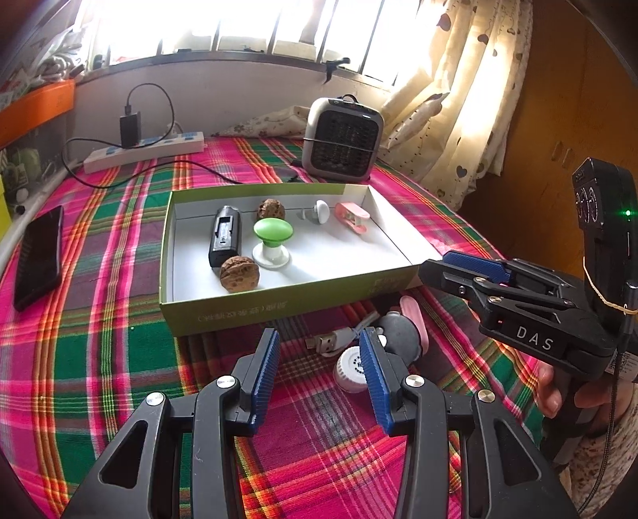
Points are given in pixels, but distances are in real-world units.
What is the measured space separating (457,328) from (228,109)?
2.061ft

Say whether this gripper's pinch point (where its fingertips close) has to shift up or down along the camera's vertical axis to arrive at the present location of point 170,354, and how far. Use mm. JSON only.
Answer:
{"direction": "down", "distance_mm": 19}

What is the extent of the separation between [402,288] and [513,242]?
37.04 inches

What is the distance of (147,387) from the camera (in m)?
0.112

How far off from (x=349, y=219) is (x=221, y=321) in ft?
0.599

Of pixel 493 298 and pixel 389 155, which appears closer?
pixel 493 298

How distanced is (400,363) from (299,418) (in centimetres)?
7.7

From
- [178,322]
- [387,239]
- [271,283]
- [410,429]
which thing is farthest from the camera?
[387,239]

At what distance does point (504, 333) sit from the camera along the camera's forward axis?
90 mm

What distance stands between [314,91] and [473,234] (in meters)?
0.527

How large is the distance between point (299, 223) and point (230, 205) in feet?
0.255

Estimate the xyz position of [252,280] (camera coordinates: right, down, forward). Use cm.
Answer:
(-4.7, 0.7, 17.1)

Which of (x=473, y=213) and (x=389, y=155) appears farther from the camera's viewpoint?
(x=473, y=213)

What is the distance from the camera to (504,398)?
15.2 centimetres

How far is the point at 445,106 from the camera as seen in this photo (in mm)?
601

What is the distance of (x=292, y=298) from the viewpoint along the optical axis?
159 millimetres

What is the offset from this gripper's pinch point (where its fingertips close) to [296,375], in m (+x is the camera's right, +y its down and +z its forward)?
(-0.014, 0.031, 0.016)

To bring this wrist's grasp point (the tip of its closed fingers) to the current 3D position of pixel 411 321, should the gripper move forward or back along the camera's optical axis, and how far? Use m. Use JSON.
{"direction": "forward", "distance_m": 0.027}

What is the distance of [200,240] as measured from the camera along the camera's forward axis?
0.211 m

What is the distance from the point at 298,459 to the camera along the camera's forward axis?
0.107 m

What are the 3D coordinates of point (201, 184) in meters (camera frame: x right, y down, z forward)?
(-0.155, -0.115, 0.285)

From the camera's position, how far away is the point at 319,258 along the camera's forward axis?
0.231 metres

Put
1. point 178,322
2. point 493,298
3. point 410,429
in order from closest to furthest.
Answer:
point 410,429, point 493,298, point 178,322

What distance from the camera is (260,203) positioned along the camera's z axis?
0.846 ft

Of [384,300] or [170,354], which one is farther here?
[384,300]

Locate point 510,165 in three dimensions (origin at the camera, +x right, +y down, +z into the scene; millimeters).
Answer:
(803, -445, 723)

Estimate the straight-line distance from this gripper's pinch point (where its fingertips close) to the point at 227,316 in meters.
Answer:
0.059
